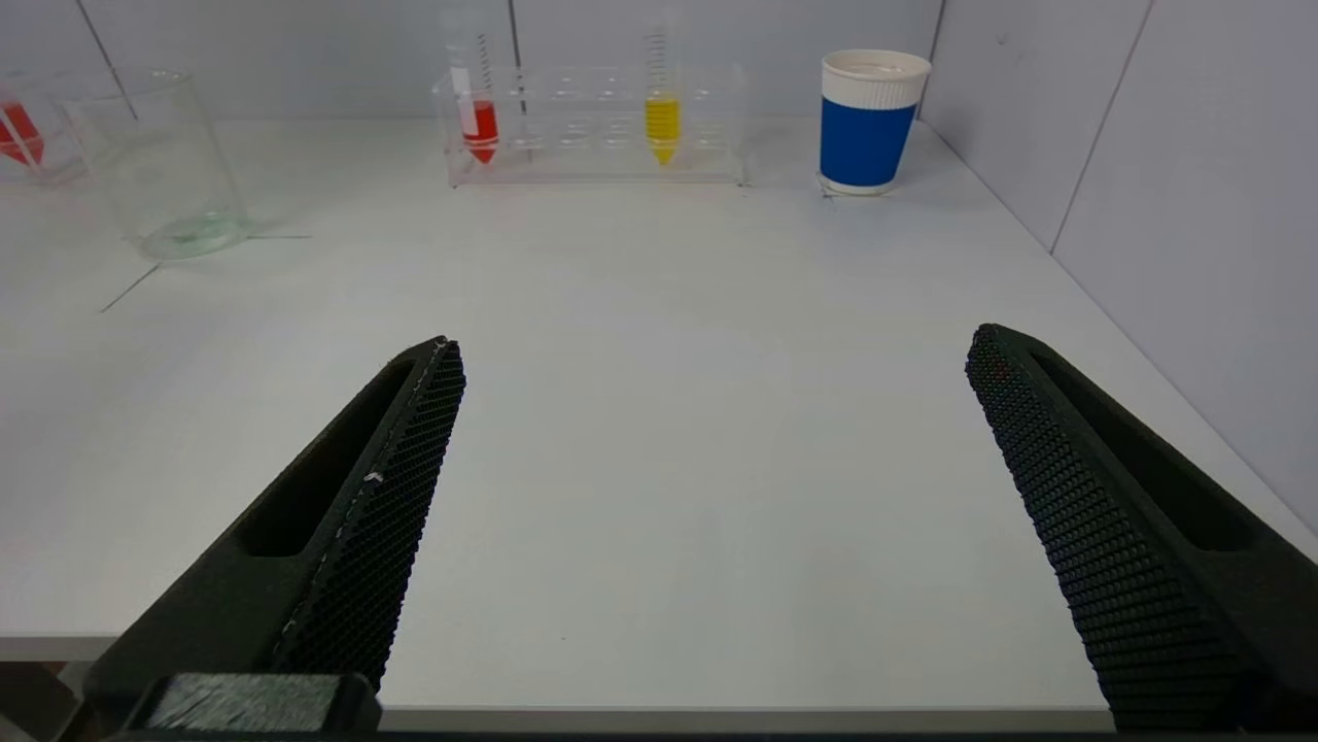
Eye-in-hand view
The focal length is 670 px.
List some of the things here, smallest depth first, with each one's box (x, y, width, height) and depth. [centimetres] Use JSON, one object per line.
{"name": "clear glass beaker", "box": [51, 68, 198, 193], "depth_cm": 40.0}
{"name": "blue paper cup", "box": [820, 49, 111, 146], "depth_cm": 46.6}
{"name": "tube with red liquid", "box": [444, 3, 54, 161], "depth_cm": 48.6}
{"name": "tube with yellow liquid", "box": [645, 8, 37, 158], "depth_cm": 50.9}
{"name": "clear test tube rack", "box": [433, 65, 314, 123], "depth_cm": 61.6}

